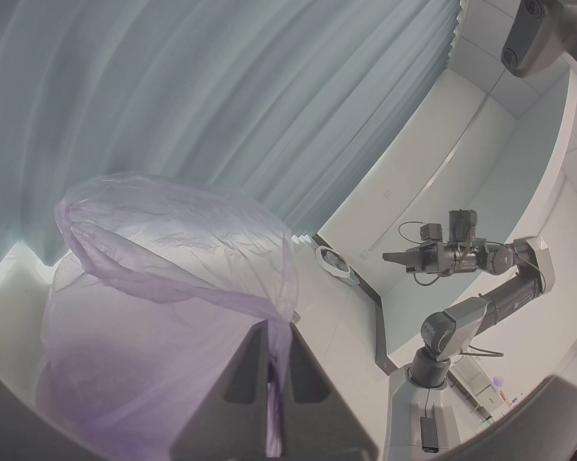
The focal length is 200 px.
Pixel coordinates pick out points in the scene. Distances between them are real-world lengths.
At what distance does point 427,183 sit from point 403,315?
1.31m

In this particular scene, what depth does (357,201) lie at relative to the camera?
2095 mm

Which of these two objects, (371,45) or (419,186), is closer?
(371,45)

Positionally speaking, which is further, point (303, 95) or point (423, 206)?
point (423, 206)

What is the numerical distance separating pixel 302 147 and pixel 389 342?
4.302 feet

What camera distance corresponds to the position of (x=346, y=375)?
874mm

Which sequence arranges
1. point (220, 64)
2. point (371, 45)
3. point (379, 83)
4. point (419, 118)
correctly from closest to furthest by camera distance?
point (220, 64) < point (371, 45) < point (379, 83) < point (419, 118)

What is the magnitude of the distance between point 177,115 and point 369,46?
0.75m

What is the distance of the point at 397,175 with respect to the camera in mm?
1910

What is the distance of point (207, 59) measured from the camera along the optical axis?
0.36 metres

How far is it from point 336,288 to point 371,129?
1.25m

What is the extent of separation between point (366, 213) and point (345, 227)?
10.82 inches

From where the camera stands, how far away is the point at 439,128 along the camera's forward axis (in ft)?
5.44

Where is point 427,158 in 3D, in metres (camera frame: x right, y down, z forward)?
(1.421, -0.708, 1.771)

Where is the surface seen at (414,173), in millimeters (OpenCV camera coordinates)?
(1289, -558, 1848)

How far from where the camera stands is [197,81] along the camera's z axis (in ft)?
1.26

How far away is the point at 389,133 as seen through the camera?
1.58 metres

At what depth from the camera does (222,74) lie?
394 mm

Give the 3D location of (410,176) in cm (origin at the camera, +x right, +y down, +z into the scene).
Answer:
(124.7, -52.8, 186.9)

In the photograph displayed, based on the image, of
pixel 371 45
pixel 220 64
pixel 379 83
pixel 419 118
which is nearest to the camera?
pixel 220 64

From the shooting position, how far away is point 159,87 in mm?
349

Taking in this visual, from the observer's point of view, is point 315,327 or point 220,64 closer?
point 220,64

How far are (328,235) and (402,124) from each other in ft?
4.56
